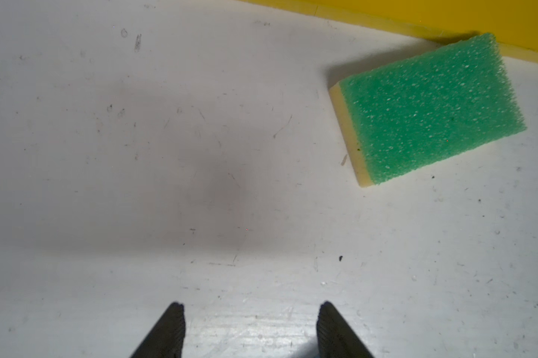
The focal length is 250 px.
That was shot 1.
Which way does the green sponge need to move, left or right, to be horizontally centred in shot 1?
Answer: Left
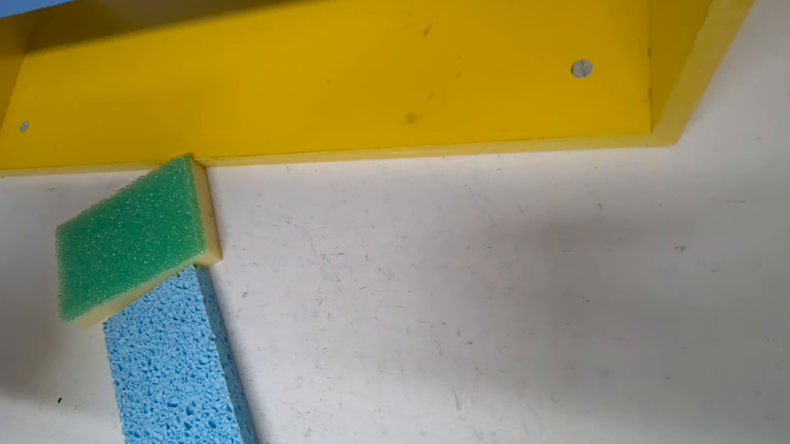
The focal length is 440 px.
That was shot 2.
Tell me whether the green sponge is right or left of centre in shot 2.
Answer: Left
